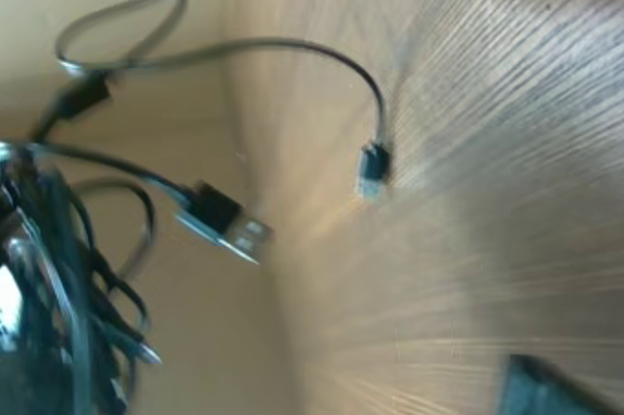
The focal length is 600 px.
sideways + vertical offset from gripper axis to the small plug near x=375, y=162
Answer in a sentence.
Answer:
To line the gripper up with the small plug near x=375, y=162 in its own frame, it should move 0.058 m to the right and 0.069 m down.
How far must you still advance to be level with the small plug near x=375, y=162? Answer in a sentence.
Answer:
For the fingertips to be even with the small plug near x=375, y=162, the arm must advance 0.237 m.
